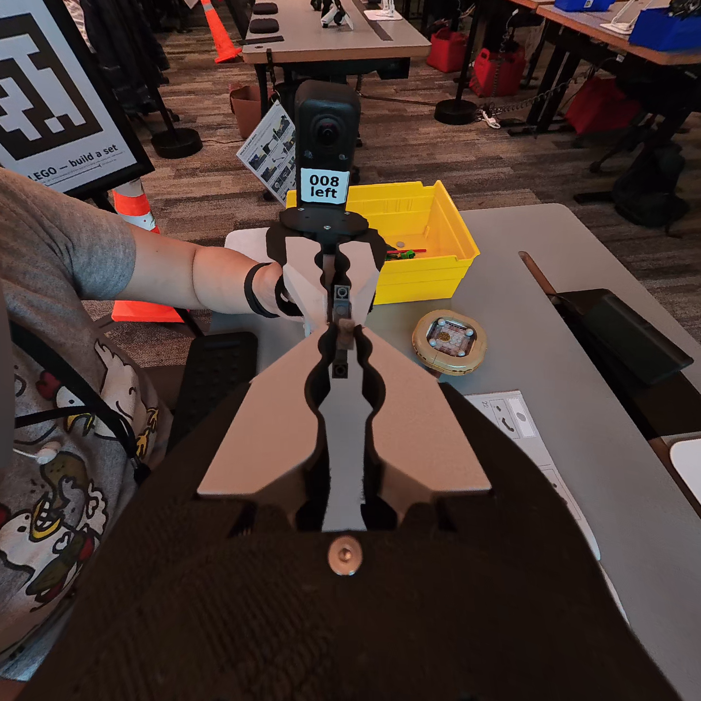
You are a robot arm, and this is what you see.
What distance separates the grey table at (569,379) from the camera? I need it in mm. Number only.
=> 421
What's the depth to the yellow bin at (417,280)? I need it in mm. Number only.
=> 462
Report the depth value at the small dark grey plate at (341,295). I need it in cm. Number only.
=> 15.3
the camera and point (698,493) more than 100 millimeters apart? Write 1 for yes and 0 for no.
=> 1
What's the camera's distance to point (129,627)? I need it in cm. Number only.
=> 4.3
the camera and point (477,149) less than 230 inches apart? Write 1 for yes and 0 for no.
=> 1
